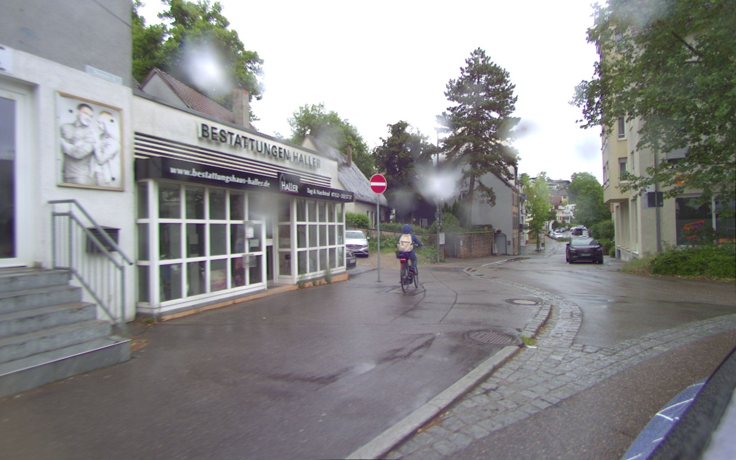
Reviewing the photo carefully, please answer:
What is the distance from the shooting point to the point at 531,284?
1161cm

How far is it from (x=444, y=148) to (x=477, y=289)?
25.0 metres

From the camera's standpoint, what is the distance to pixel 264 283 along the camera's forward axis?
376 inches

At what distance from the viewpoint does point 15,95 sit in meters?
4.98

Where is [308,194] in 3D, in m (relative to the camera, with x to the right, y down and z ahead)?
(-1.40, -0.76, 9.75)

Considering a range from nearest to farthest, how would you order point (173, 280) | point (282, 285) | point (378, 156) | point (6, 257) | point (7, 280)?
point (7, 280) → point (6, 257) → point (173, 280) → point (282, 285) → point (378, 156)

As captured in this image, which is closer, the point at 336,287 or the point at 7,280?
the point at 7,280

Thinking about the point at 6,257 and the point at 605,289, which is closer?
the point at 6,257

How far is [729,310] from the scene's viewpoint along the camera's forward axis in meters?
7.20

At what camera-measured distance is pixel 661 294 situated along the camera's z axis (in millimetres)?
9275

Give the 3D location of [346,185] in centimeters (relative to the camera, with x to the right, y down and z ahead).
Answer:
(-156, -361, 3538)

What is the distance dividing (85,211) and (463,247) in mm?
26877

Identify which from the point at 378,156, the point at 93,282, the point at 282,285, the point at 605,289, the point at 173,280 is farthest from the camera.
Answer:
the point at 378,156

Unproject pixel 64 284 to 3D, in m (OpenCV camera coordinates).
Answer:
(-4.14, 0.79, 5.27)

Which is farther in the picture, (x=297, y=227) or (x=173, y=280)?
(x=297, y=227)

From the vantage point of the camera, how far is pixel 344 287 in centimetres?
977

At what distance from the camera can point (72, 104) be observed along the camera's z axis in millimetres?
5399

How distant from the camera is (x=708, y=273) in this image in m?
12.8

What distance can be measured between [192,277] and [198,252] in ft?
1.60

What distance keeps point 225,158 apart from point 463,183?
2799 cm

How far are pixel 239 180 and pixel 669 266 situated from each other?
15224 mm

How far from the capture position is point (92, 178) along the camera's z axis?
5.61 metres

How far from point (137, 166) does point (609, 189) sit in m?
29.2
